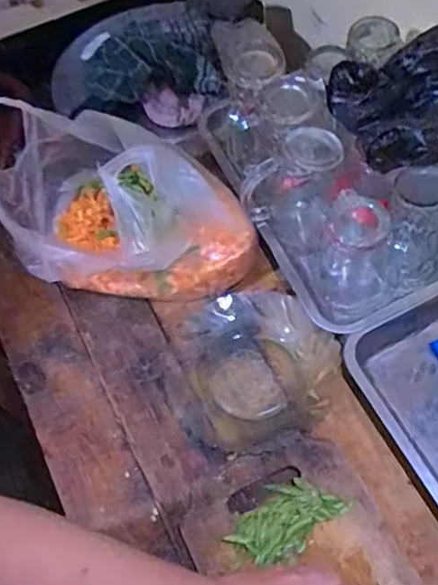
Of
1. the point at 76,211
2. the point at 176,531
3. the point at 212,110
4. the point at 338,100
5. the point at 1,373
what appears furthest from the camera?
the point at 1,373

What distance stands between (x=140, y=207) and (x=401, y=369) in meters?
0.33

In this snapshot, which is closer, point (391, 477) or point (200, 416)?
point (391, 477)

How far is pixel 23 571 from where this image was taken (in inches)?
14.10

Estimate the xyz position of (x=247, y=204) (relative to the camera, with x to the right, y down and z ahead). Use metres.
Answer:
(0.036, -0.095, 0.672)

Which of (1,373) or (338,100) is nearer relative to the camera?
(338,100)

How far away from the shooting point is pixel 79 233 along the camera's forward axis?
70.4 centimetres

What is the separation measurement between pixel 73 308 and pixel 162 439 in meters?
0.20

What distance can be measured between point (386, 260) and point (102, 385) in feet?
1.11

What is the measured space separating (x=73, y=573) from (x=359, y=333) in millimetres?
368

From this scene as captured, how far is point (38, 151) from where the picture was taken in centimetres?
65.3

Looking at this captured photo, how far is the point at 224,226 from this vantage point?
26.06 inches

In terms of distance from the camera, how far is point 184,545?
544 millimetres

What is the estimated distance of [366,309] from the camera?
2.109ft

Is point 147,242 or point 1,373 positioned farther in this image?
point 1,373

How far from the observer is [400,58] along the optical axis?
602 millimetres

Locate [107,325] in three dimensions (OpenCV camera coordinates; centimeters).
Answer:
(-12.6, 4.2, 69.2)

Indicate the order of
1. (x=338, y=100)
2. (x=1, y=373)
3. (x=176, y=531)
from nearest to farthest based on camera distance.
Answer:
(x=176, y=531) → (x=338, y=100) → (x=1, y=373)

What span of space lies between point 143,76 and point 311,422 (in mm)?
547

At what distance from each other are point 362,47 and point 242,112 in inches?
6.66

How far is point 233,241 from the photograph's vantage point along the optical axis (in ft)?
2.11

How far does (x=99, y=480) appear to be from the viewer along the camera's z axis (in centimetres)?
59.8

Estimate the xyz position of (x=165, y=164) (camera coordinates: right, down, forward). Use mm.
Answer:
(-53, -133, 655)
